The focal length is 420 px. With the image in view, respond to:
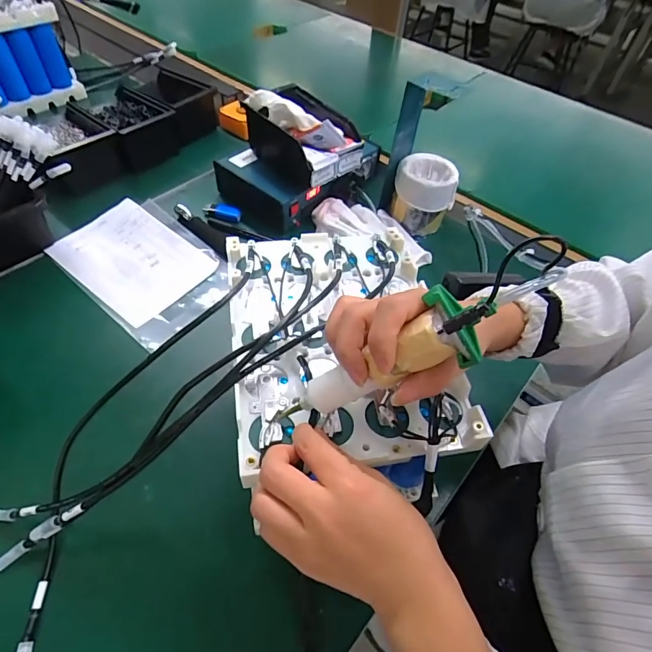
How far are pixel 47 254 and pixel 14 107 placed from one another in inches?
16.85

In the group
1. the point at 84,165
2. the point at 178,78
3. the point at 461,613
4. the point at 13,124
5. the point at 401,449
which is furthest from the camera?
the point at 178,78

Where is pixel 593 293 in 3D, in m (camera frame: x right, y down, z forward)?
(0.216, -0.026, 0.338)

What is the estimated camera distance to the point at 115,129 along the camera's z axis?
2.195 ft

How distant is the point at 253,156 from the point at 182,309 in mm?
288

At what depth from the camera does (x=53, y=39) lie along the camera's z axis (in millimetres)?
792

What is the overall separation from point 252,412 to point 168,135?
2.093ft

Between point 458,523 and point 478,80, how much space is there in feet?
2.977

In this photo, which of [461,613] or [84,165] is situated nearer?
[461,613]

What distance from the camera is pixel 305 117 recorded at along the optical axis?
59.7 centimetres

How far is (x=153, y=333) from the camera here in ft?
1.716

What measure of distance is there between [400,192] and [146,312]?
40.3cm

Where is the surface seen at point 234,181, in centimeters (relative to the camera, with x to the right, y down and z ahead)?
(-14.2, -22.4, 64.7)

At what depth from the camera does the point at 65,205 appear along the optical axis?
0.640 m

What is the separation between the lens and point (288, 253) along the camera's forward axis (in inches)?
16.34

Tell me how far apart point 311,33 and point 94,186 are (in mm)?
826

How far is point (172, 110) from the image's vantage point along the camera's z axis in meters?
0.712

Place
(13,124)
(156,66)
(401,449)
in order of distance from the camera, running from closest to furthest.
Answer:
(401,449)
(13,124)
(156,66)

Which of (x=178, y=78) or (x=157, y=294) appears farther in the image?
(x=178, y=78)

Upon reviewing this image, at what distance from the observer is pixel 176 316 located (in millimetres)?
543

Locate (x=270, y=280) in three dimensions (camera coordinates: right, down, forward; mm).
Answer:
(-53, -44, 398)

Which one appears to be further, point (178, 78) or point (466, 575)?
point (178, 78)

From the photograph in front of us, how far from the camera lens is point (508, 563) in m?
0.350
